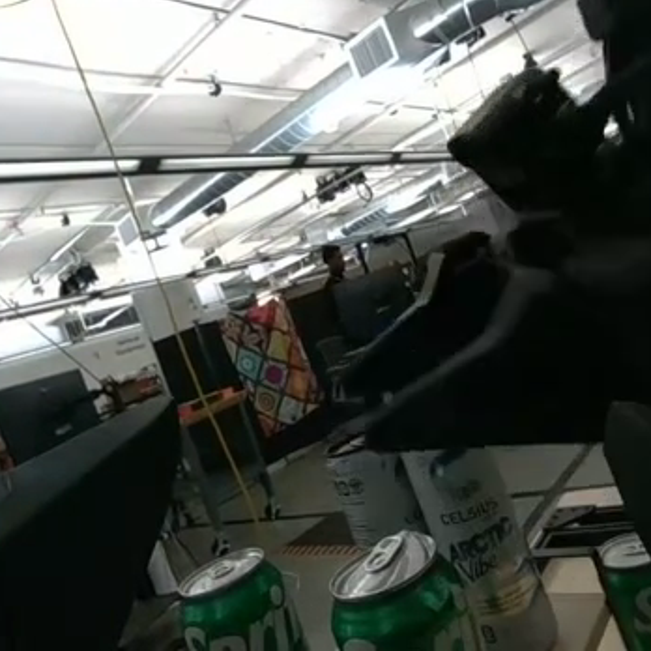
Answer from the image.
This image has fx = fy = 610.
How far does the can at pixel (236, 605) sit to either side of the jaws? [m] left: 0.069 m
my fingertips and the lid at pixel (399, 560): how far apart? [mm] approx. 204 mm
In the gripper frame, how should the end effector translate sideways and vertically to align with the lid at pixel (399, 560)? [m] right: 0.018 m and down: 0.151 m
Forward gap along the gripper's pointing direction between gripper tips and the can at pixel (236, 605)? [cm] approx. 16.6 cm
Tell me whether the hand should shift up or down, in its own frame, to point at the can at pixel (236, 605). down
